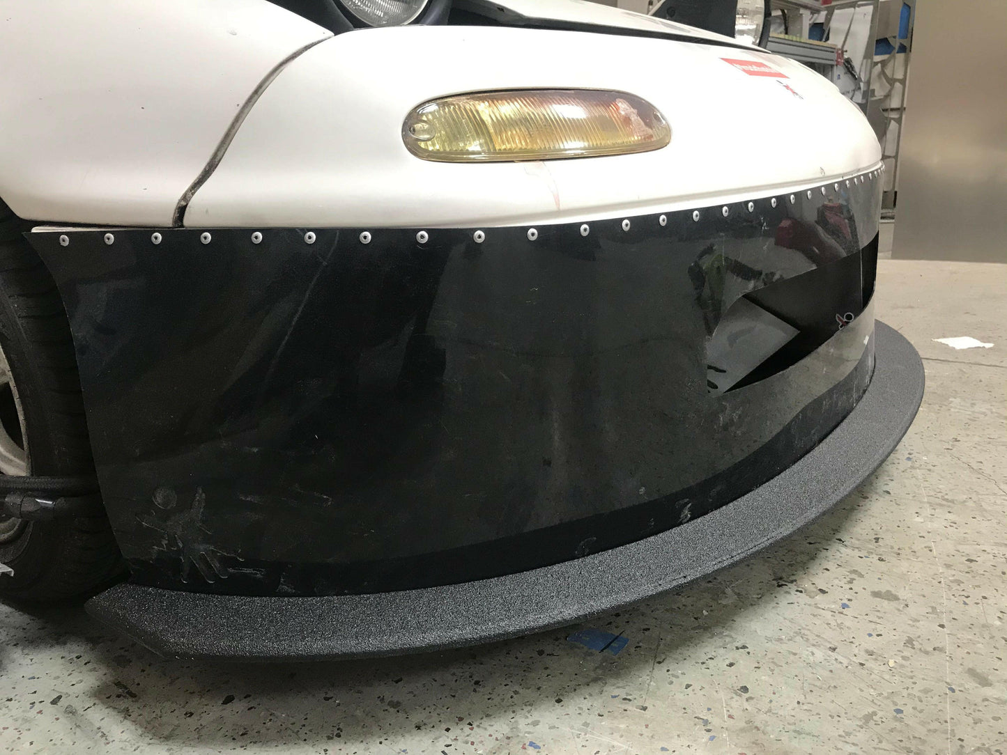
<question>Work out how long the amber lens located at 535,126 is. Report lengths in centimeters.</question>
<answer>21.2 cm</answer>
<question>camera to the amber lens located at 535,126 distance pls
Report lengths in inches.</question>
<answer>31.7 in</answer>
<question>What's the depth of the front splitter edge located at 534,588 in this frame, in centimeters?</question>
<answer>85.2 cm</answer>
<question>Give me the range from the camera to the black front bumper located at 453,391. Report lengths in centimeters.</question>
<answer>81.6 cm</answer>
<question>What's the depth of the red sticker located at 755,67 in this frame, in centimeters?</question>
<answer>105.3 cm</answer>
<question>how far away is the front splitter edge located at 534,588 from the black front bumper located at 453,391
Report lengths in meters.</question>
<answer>0.183 m</answer>
